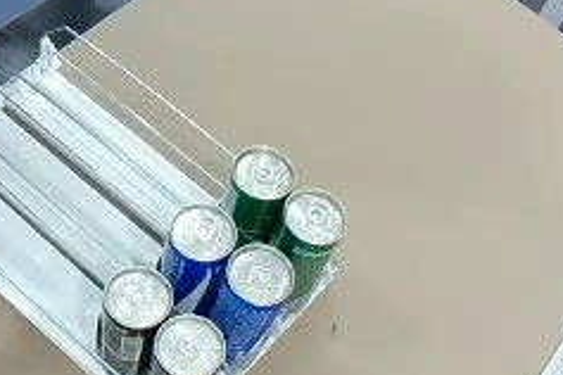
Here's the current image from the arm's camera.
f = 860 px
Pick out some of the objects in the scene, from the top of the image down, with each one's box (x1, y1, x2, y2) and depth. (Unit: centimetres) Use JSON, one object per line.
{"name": "green soda can", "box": [223, 145, 295, 244], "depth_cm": 66.9}
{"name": "green soda can", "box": [276, 190, 344, 299], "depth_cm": 65.1}
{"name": "blue soda can", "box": [159, 204, 238, 316], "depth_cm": 63.5}
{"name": "blue soda can", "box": [209, 244, 295, 361], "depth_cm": 62.6}

